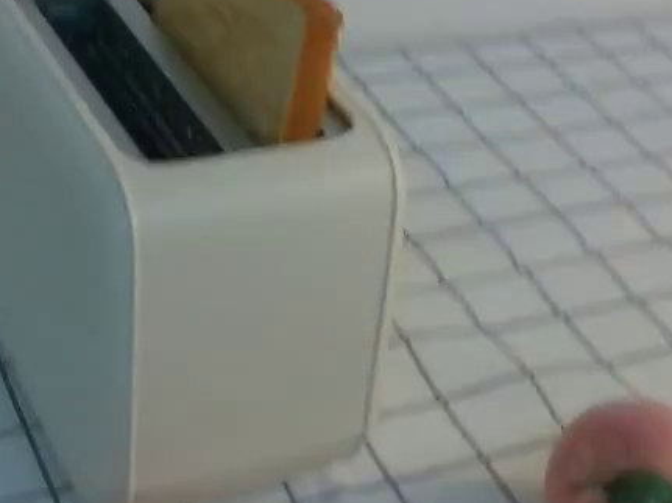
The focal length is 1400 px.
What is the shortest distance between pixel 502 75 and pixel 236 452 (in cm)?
43.8

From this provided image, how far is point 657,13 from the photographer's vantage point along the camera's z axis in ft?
3.392

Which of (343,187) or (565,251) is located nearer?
(343,187)

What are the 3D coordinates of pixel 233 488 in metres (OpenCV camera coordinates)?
(-0.043, 0.099, 0.582)

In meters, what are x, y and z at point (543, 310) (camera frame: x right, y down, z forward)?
(0.106, 0.031, 0.724)

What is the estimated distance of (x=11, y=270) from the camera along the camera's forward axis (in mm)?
580

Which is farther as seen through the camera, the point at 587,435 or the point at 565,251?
the point at 565,251

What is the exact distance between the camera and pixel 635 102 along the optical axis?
3.030 feet

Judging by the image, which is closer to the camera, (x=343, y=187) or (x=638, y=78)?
(x=343, y=187)

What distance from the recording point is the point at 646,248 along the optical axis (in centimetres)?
78.8

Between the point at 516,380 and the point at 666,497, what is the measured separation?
145 millimetres

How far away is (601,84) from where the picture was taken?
93.2 centimetres

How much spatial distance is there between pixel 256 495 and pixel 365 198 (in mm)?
152

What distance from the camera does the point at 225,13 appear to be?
1.762ft

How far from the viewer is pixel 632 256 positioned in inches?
30.72

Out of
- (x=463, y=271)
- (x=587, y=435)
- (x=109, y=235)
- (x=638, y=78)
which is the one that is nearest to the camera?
(x=109, y=235)

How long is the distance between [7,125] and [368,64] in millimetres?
387

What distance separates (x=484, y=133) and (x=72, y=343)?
39.3 cm

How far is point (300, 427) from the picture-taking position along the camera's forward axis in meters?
0.565

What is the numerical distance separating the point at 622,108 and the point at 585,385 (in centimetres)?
28.7

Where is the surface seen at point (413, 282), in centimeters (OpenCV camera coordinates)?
(4.0, 1.6, 72.5)

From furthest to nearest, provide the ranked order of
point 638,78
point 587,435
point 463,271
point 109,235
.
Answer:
point 638,78
point 463,271
point 587,435
point 109,235

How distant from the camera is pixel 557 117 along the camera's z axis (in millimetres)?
888
